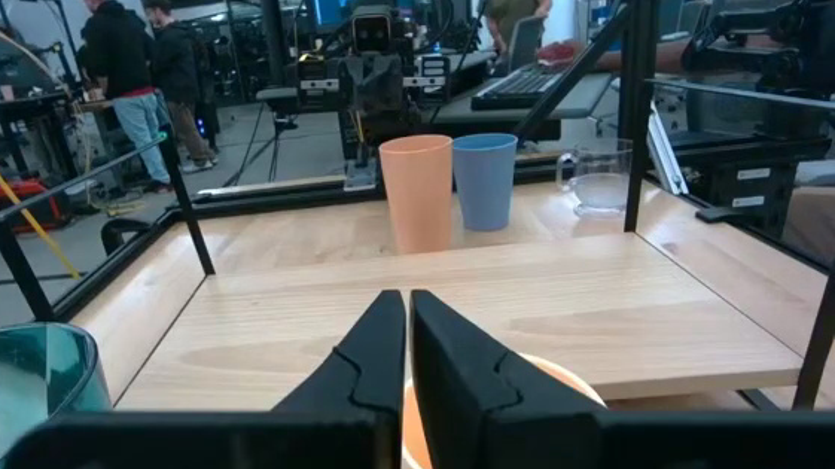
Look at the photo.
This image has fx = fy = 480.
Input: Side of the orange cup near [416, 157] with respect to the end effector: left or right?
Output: I'm going with right.
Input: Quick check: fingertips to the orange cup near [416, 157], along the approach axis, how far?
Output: 38.5 centimetres or so.
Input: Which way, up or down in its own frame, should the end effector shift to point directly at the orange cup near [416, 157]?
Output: You'd move down.
